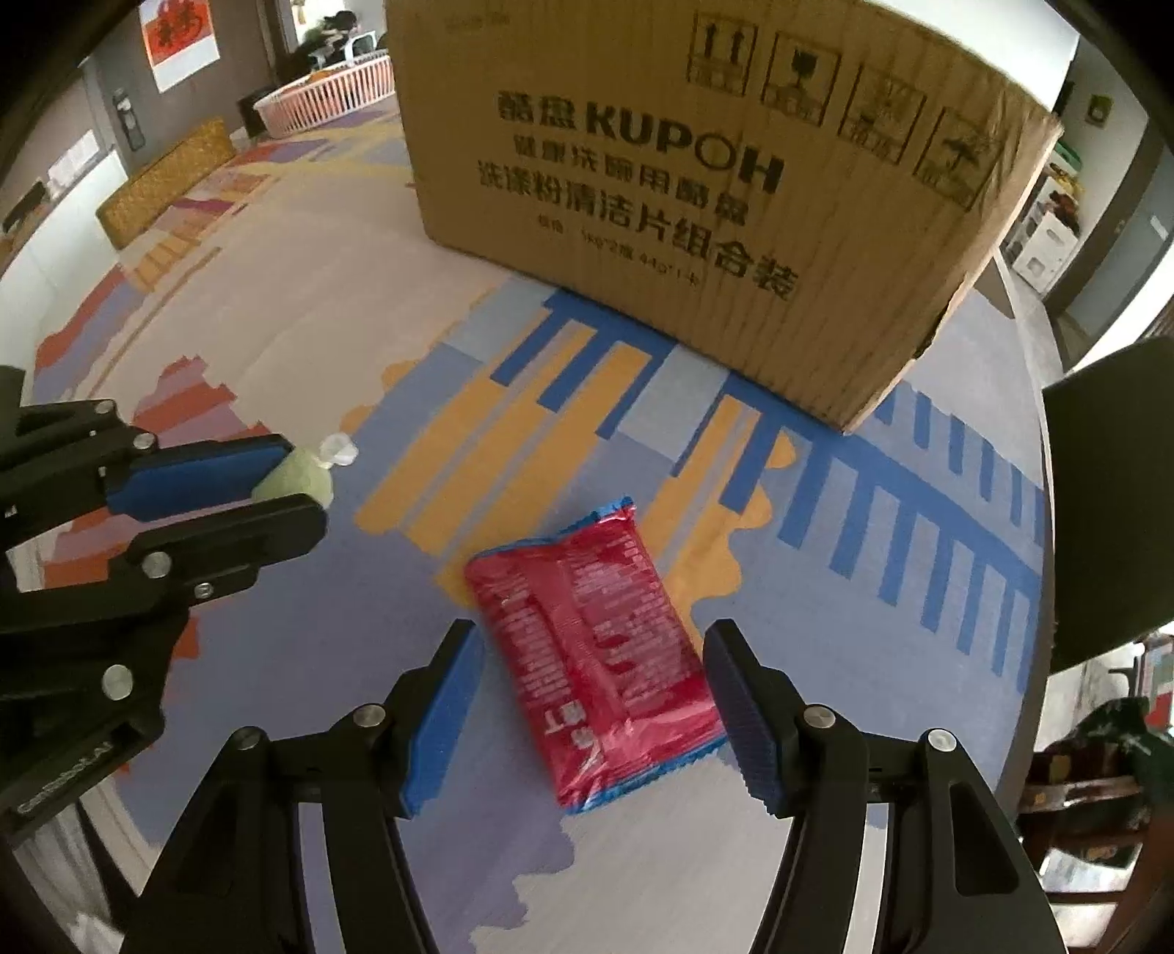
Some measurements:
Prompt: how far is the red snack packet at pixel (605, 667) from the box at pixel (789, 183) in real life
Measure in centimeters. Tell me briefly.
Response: The distance is about 14.1 centimetres.

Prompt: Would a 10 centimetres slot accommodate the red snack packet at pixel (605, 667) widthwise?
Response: yes

